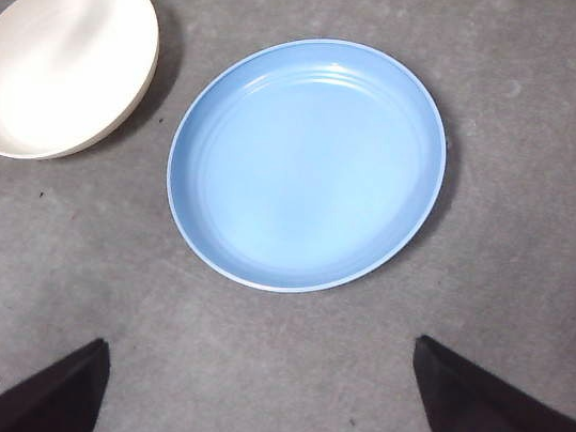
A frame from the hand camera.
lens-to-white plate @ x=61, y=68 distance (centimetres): 45.3
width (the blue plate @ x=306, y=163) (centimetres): 19.8
